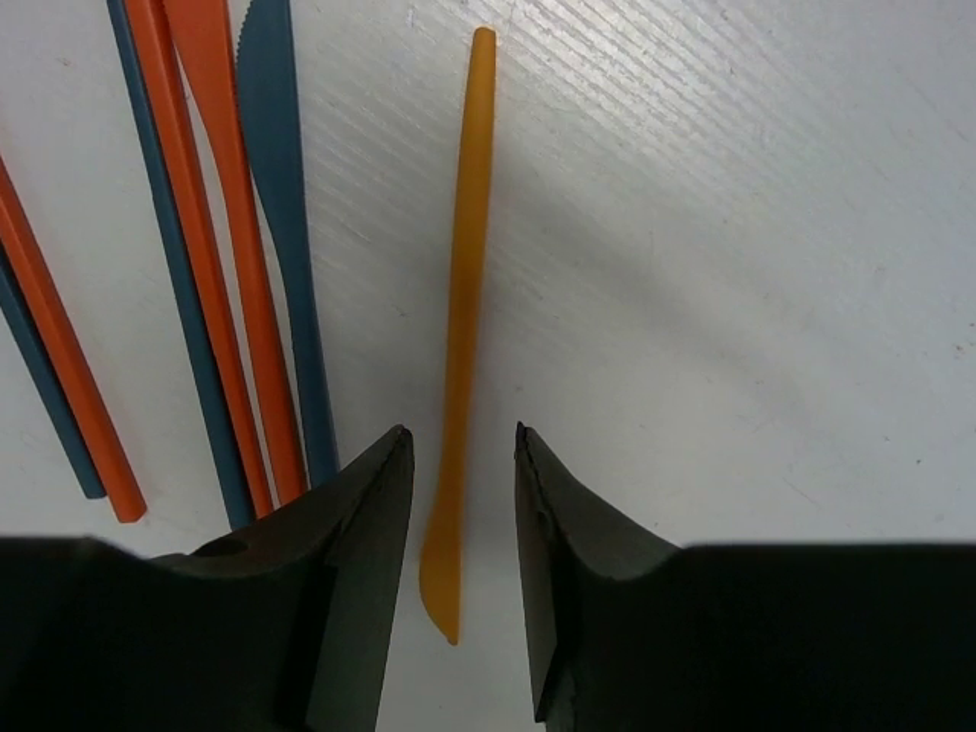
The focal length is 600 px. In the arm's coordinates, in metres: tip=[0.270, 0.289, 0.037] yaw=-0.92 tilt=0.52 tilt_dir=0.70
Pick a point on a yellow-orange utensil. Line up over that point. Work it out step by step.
Yellow-orange utensil: pixel (465, 260)
Going straight down, the gripper lands at: (469, 402)
Offset right in the picture ≈ 0.000 m
Offset up in the picture ≈ 0.041 m
Picture right, in the arm's axes = (cos(yaw), sin(yaw)) = (cos(-0.92), sin(-0.92)) = (0.606, -0.796)
Picture up, in the arm's axes = (-sin(yaw), cos(yaw)) = (0.796, 0.606)
Move = offset right × picture right + offset up × picture up = 0.000 × (0.606, -0.796) + 0.041 × (0.796, 0.606) = (0.033, 0.025) m
Target = tip + move = (0.270, 0.289) + (0.033, 0.025) = (0.303, 0.314) m
Length of the move = √(0.033² + 0.025²) = 0.041 m
Already lined up (within 0.02 m)? 0.041 ≥ 0.02, so no
